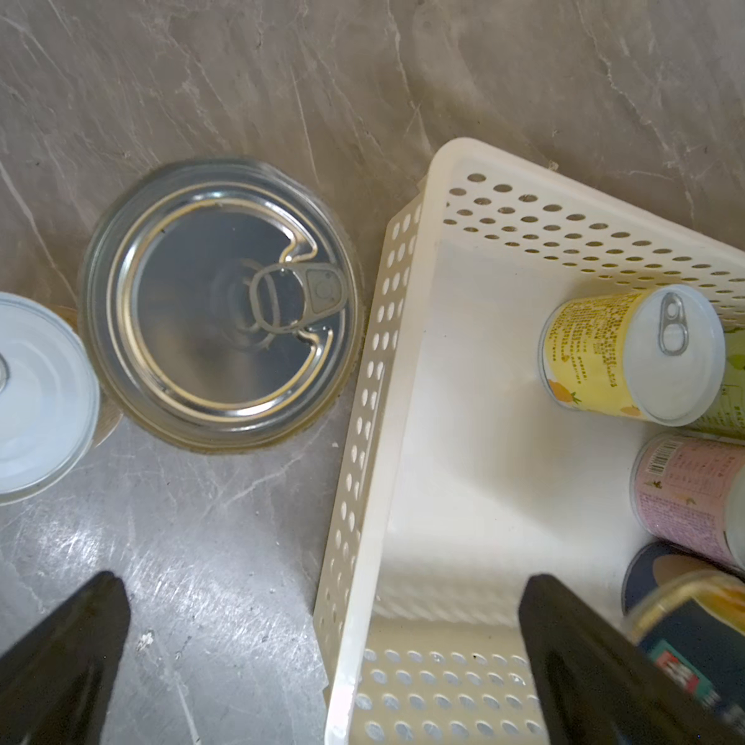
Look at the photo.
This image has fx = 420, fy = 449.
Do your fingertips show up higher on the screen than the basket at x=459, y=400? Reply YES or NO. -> NO
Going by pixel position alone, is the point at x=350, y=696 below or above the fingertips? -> below
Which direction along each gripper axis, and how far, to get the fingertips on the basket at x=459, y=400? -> right by 93 mm, then down by 56 mm, then forward by 170 mm
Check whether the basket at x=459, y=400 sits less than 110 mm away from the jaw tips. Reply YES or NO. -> NO
